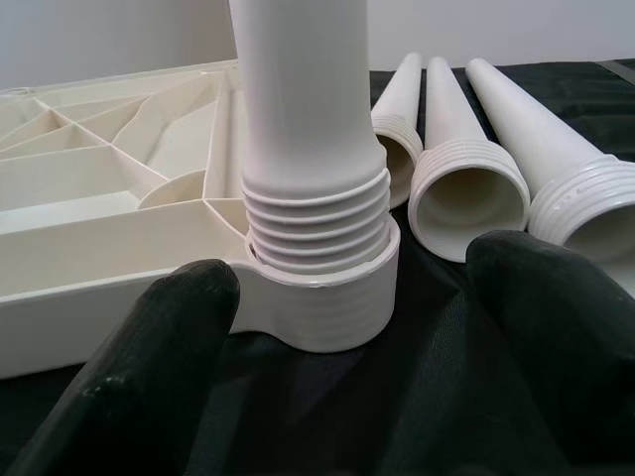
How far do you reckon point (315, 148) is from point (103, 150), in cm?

20.5 cm

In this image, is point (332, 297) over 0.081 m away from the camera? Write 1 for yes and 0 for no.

1

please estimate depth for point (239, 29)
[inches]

3.9 in

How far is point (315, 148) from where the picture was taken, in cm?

10.7 cm

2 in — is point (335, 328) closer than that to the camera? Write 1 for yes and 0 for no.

0

